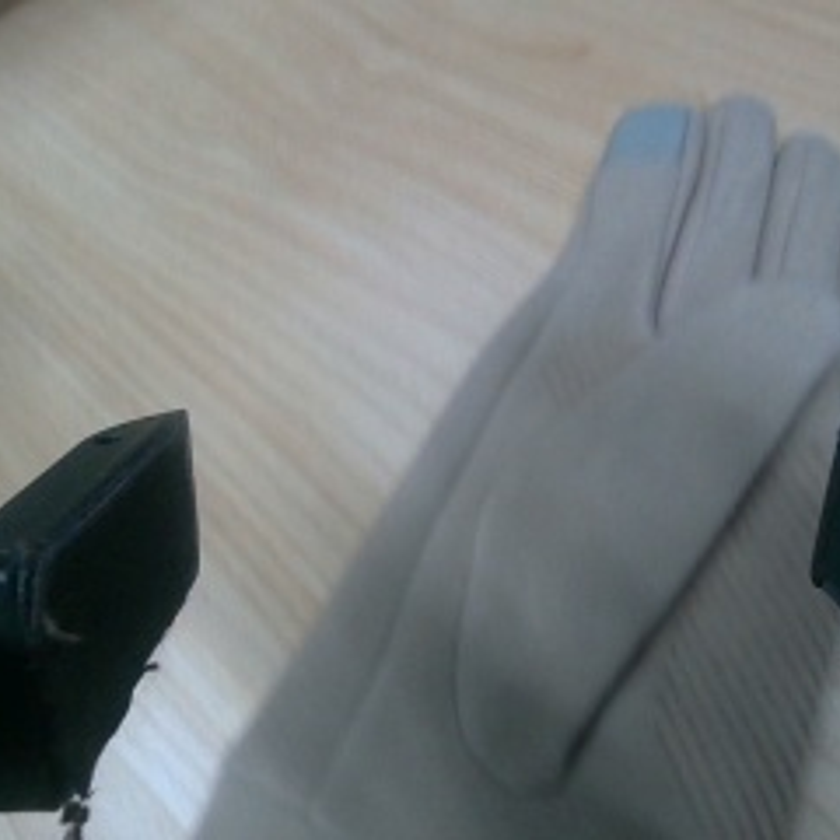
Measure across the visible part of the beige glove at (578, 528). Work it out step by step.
True size ≈ 8.8 cm
Endpoints: (431, 438), (818, 676)
Size in the image = √((818 - 431)² + (676 - 438)²) = 454 px
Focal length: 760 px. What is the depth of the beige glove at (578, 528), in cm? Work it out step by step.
Depth = focal length × true size / size in the image = 760 × 8.8 / 454 = 14.7 cm
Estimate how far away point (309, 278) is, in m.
0.198
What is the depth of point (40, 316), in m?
0.204
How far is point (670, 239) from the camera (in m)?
0.175
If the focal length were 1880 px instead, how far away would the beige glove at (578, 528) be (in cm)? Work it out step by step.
Depth = focal length × true size / size in the image = 1880 × 8.8 / 454 = 36.4 cm
